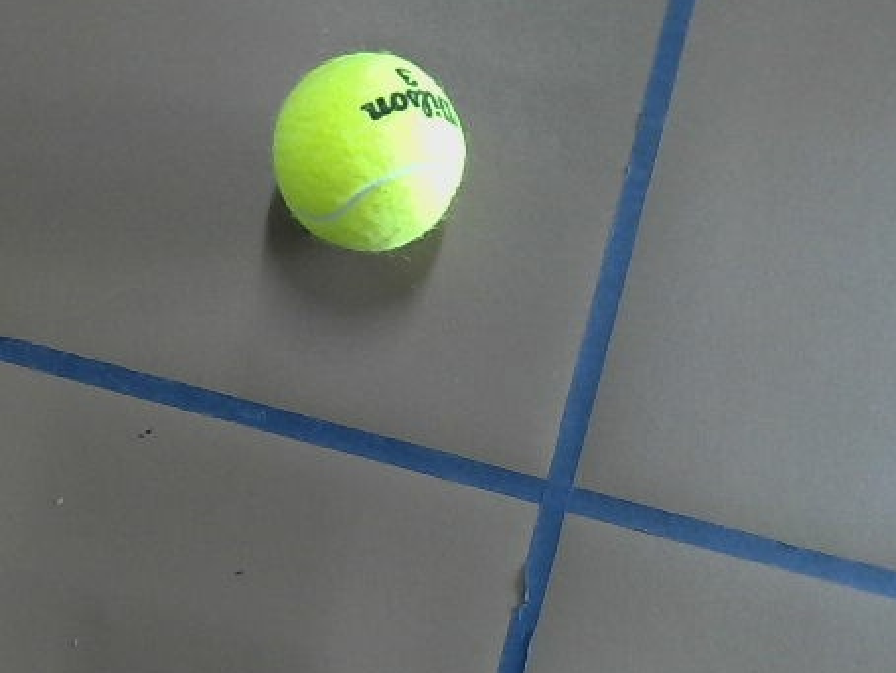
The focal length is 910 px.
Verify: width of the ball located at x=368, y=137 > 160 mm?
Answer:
no
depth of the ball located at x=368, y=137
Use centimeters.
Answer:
29.8 cm
